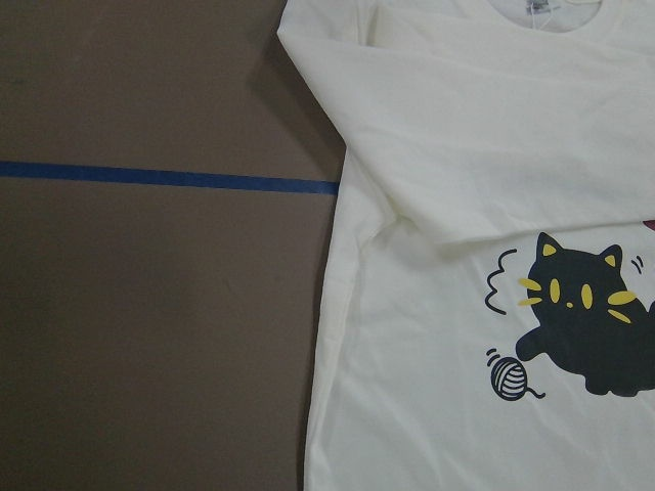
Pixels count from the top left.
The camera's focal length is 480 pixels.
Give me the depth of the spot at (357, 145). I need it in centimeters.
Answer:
I'd estimate 35.2 centimeters.
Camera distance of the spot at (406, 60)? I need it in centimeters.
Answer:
38.5 centimeters, roughly.
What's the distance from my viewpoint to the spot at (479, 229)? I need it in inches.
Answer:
The depth is 14.2 inches.
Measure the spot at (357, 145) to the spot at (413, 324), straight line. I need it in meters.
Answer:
It's about 0.136 meters.
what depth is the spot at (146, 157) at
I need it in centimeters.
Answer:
Roughly 31.7 centimeters from the viewpoint.
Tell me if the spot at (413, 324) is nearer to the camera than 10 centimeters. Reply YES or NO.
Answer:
NO
